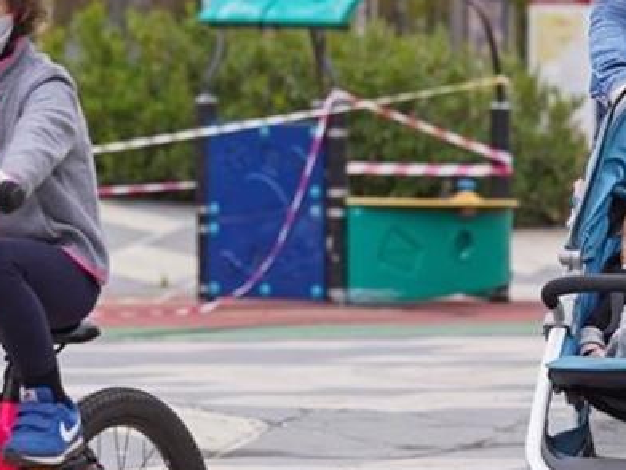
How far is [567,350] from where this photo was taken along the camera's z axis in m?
9.39

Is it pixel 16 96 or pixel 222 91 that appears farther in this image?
pixel 222 91

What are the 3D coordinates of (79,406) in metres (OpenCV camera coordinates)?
(-0.45, 0.33, 8.52)

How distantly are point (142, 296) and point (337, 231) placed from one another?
8.22 ft

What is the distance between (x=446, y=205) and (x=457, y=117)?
6.51 m

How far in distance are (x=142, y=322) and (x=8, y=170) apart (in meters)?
17.6

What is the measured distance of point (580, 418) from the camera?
933cm

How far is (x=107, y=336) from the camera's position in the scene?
2377 centimetres

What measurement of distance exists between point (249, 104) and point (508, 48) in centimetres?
2149

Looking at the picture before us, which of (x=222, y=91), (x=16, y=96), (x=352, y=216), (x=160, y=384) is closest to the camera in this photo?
(x=16, y=96)

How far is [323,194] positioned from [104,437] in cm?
1886

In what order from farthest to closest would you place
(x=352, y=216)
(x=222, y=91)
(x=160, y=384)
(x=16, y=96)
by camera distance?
(x=222, y=91) → (x=352, y=216) → (x=160, y=384) → (x=16, y=96)

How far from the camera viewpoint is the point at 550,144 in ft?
119

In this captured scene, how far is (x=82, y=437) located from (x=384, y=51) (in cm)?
2543

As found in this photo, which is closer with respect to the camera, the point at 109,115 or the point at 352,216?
the point at 352,216

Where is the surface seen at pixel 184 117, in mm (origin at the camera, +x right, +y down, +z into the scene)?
(-1026, -936, 35077)

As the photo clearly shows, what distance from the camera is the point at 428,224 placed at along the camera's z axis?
27.5 m

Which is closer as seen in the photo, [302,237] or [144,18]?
[302,237]

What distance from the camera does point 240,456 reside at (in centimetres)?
1485

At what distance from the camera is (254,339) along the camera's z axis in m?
23.5

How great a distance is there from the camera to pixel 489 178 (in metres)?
28.0

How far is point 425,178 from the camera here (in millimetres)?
33233

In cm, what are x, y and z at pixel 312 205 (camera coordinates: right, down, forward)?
(-1, -19, 2758)
